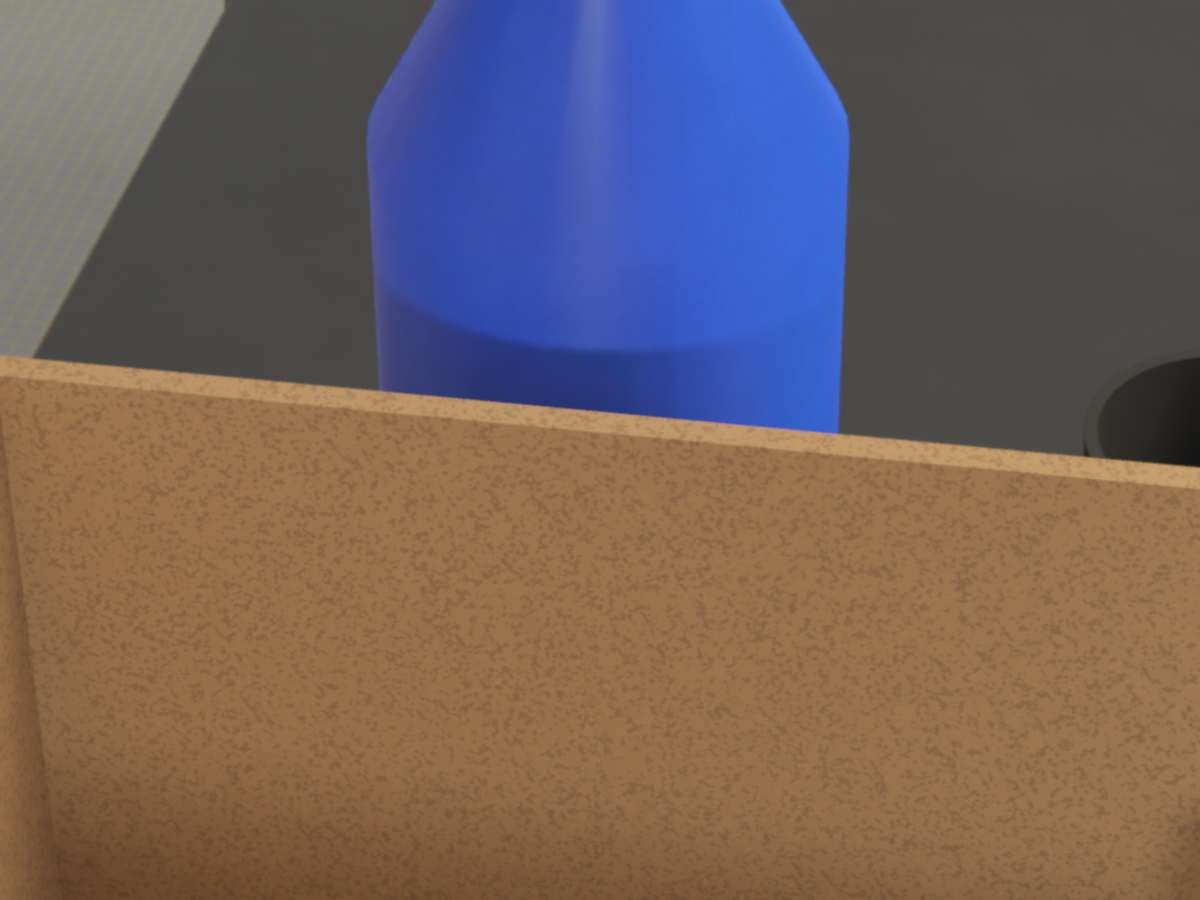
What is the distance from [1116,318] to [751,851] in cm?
38.4

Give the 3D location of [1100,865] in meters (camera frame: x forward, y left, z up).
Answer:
(0.690, -0.090, -0.075)

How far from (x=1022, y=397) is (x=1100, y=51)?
179 mm

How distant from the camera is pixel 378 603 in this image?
680 mm

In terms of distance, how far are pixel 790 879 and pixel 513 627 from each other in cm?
7.4

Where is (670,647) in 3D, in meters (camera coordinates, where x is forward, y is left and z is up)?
(0.676, -0.012, -0.035)

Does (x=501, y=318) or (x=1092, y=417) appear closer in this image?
(x=501, y=318)

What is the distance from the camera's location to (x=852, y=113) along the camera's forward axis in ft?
3.727

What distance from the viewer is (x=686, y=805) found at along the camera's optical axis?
0.698 m

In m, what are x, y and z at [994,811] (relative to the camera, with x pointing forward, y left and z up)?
(0.686, -0.071, -0.065)

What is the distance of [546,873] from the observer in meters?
0.714

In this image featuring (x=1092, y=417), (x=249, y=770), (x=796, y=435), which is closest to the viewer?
(x=796, y=435)

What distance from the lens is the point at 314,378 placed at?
103.3cm

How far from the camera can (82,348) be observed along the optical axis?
1.044 meters

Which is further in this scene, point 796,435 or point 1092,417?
point 1092,417

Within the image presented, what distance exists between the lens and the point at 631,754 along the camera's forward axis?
69.2cm

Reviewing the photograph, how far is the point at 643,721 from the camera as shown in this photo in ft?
2.254

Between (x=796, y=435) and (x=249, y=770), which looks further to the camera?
(x=249, y=770)

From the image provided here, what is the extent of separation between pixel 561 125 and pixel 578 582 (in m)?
0.080

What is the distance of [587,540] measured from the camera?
66.4 centimetres

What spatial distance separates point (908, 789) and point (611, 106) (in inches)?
5.26

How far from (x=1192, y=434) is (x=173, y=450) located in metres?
0.279

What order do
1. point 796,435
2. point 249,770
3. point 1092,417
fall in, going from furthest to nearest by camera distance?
1. point 1092,417
2. point 249,770
3. point 796,435
